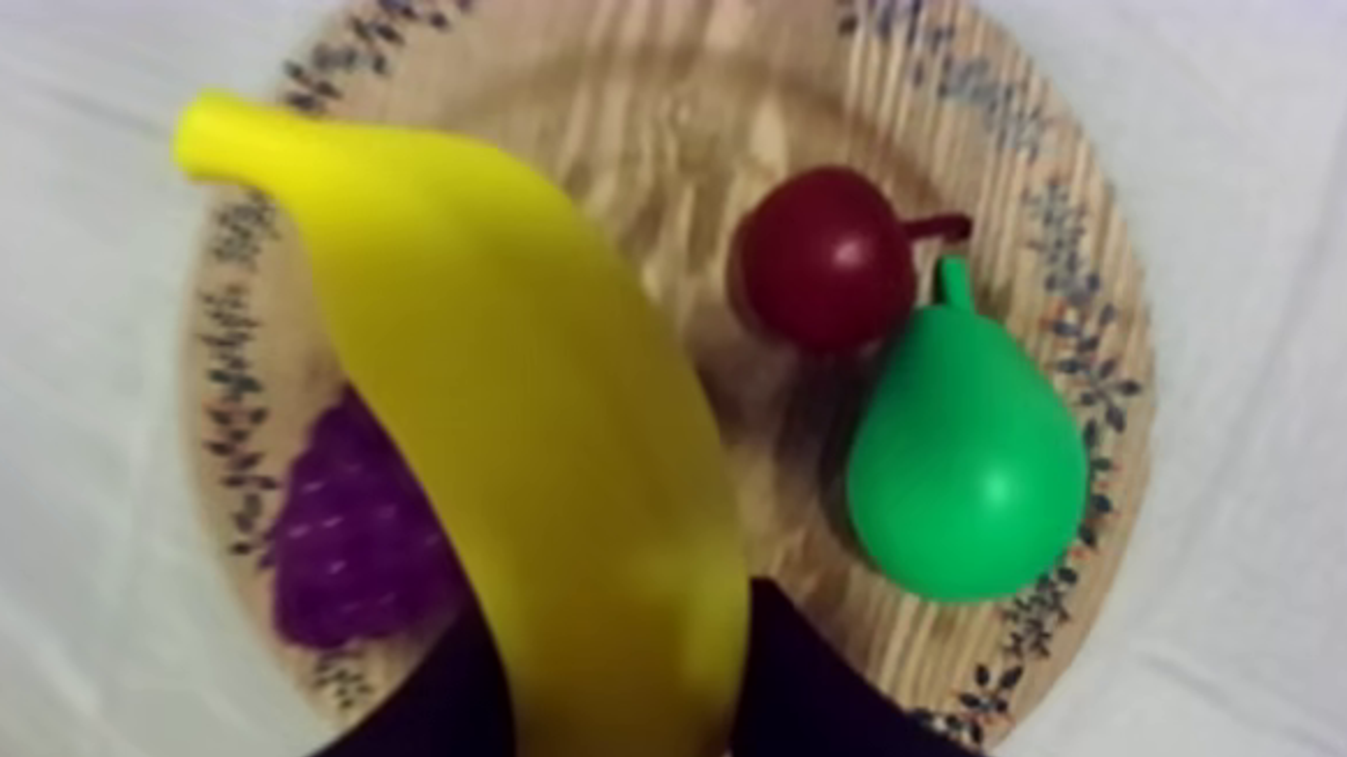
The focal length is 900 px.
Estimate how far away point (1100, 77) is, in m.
0.25
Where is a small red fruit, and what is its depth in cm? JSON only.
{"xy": [827, 253], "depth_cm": 22.7}
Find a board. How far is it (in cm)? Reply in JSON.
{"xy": [1100, 265], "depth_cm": 24.5}
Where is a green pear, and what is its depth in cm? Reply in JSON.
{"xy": [963, 452], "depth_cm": 21.4}
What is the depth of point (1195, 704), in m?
0.27
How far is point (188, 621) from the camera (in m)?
0.33
